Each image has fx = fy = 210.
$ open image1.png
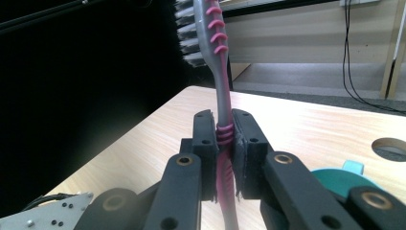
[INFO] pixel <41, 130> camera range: 1097 mm
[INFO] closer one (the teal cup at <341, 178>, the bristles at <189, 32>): The bristles
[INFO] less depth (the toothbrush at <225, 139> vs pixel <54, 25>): The toothbrush at <225, 139>
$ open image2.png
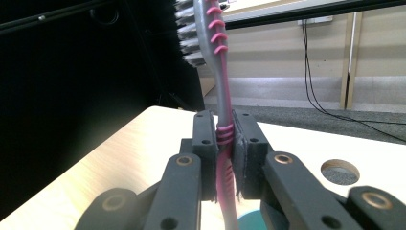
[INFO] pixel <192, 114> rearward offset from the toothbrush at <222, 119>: 484 mm
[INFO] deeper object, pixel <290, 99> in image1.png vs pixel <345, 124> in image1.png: Pixel <290, 99> in image1.png
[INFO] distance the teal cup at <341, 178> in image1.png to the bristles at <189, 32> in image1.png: 213 mm
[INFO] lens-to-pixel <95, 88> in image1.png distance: 1260 mm
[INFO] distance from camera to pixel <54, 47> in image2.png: 1132 mm
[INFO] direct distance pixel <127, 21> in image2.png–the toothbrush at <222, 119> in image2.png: 1590 mm
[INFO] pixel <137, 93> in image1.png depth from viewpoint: 1468 mm
